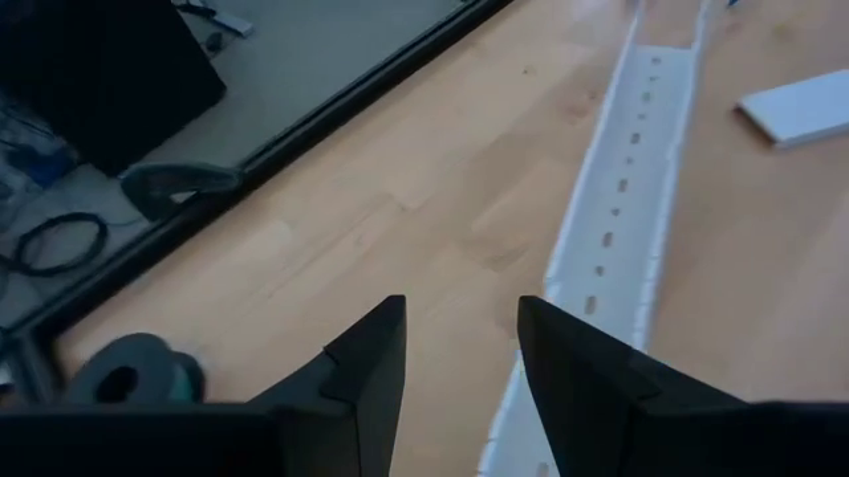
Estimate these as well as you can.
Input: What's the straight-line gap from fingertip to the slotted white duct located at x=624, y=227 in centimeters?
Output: 21.2 cm
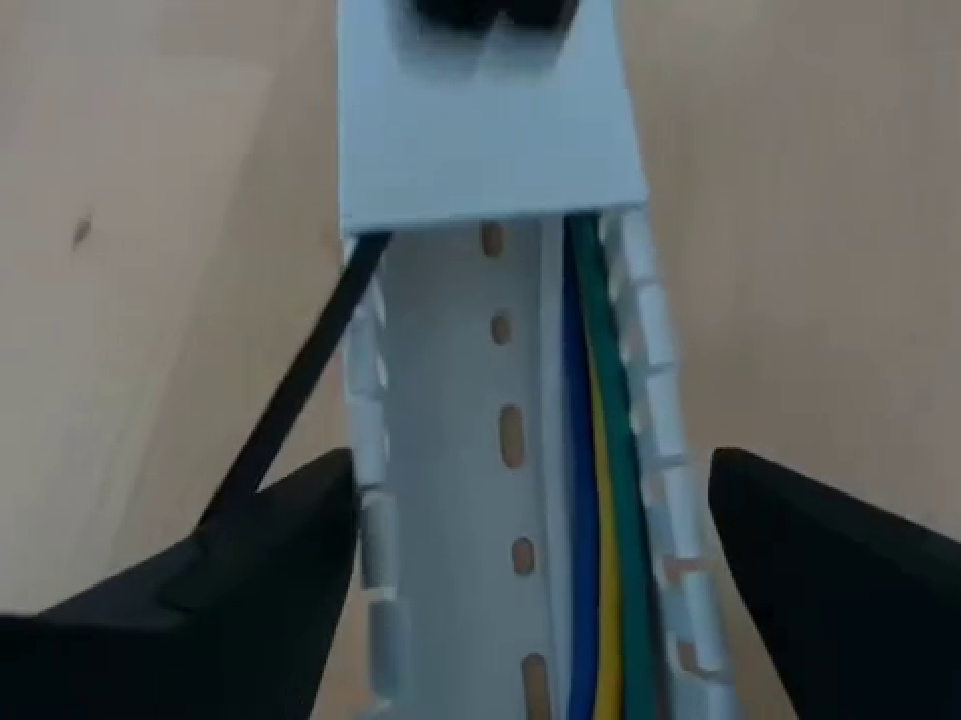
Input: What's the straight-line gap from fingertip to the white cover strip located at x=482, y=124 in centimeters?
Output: 6.0 cm
